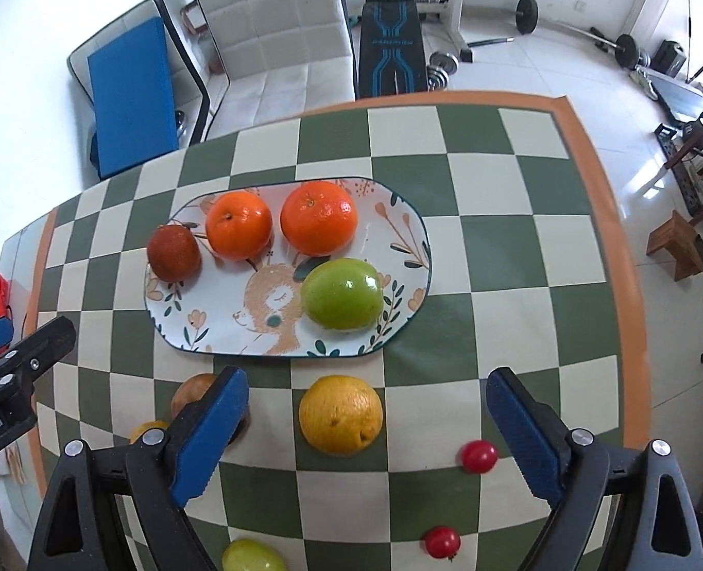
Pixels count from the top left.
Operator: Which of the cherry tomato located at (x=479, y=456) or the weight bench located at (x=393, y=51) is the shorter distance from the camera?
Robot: The cherry tomato
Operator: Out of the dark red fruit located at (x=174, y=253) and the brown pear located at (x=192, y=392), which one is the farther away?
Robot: The dark red fruit
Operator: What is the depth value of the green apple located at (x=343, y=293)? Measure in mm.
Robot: 222 mm
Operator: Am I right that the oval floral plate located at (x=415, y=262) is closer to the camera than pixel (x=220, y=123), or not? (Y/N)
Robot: Y
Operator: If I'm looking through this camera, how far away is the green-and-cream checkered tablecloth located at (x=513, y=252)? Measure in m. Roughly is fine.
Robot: 0.27 m
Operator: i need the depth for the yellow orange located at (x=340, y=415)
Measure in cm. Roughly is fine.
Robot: 20 cm
